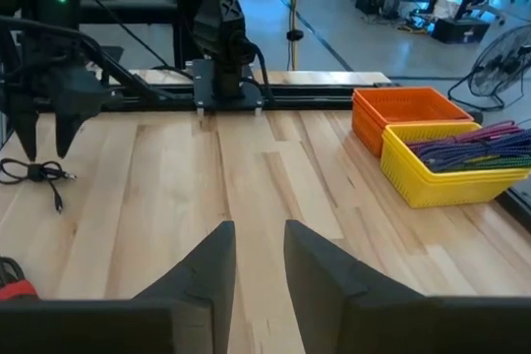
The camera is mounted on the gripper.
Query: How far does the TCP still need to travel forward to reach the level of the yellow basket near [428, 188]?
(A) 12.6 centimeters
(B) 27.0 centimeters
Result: (B) 27.0 centimeters
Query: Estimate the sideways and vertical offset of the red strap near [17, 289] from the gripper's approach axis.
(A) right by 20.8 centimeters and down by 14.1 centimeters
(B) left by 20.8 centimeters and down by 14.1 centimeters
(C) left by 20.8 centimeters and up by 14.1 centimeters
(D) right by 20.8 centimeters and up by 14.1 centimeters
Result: (B) left by 20.8 centimeters and down by 14.1 centimeters
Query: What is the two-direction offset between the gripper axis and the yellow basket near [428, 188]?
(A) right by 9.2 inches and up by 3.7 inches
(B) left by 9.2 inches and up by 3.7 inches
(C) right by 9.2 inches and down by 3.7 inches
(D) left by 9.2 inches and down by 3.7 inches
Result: (C) right by 9.2 inches and down by 3.7 inches
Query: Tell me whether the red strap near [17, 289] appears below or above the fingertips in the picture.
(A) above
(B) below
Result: (B) below
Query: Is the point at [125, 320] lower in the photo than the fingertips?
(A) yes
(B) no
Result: (A) yes
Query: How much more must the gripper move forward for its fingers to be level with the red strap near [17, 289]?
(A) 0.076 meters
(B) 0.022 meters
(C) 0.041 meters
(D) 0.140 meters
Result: (D) 0.140 meters
